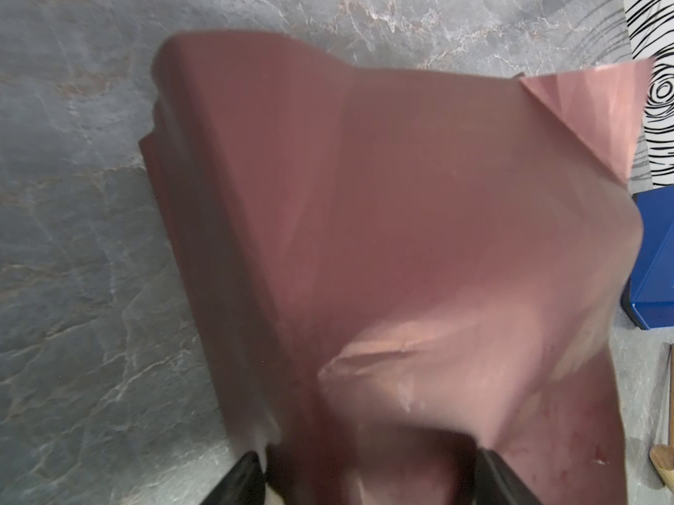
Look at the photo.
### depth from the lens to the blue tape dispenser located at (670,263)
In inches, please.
13.0

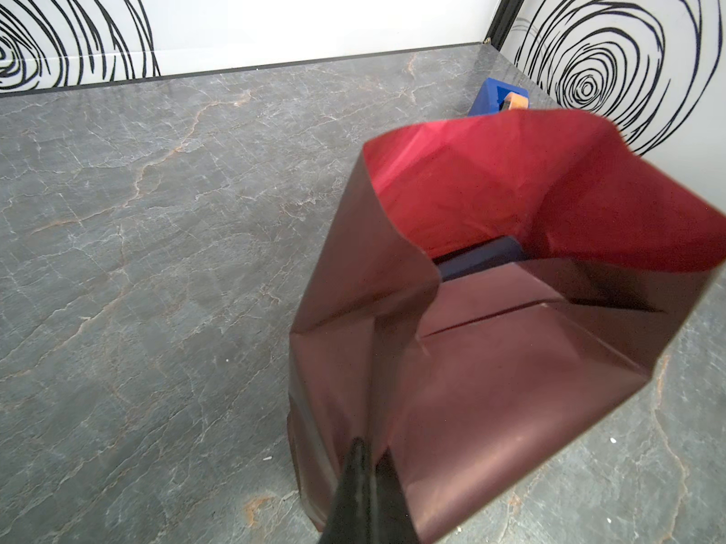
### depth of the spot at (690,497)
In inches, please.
9.4

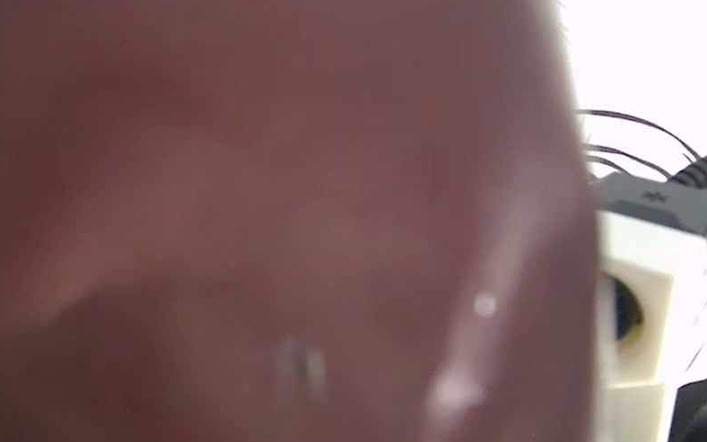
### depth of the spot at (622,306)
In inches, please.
6.2

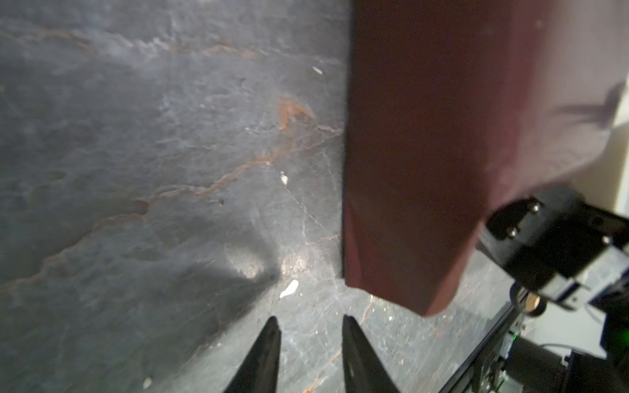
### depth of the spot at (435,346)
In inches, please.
9.1

